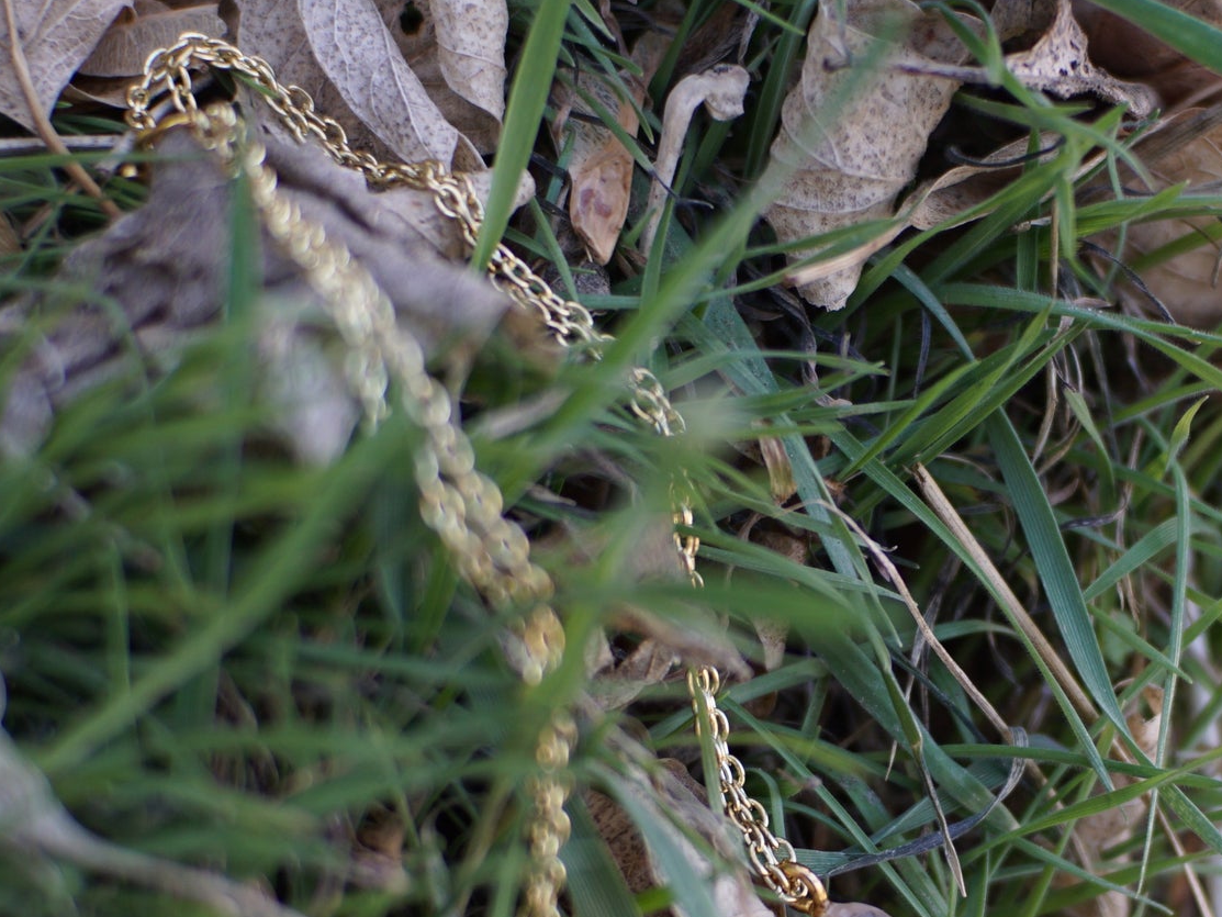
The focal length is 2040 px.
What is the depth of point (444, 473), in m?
0.155
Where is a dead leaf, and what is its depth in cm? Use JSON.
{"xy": [189, 291], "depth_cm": 15.7}
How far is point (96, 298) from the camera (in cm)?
15.4
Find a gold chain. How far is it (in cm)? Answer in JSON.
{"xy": [462, 485], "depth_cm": 15.4}
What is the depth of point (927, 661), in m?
0.194
